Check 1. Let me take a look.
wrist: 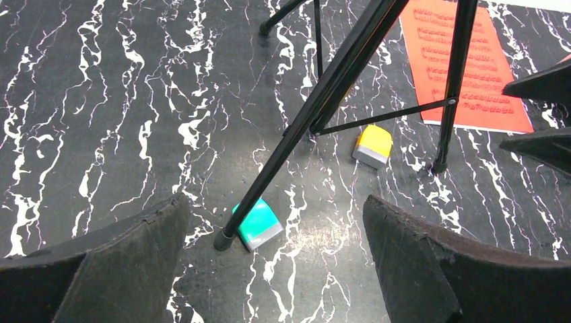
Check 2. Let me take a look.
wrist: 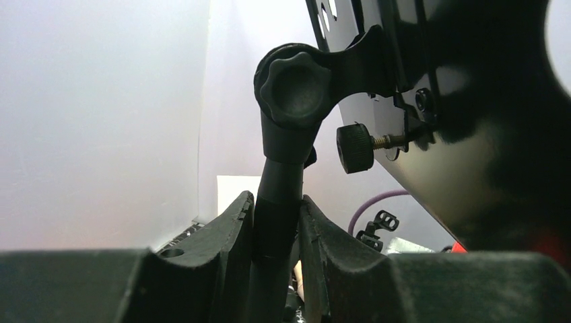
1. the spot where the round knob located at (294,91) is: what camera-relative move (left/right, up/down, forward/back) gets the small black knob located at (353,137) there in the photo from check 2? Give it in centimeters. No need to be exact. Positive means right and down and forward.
-3, -2, -3
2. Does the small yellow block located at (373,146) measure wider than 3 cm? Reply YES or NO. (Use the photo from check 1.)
YES
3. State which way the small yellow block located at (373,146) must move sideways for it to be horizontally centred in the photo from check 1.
left
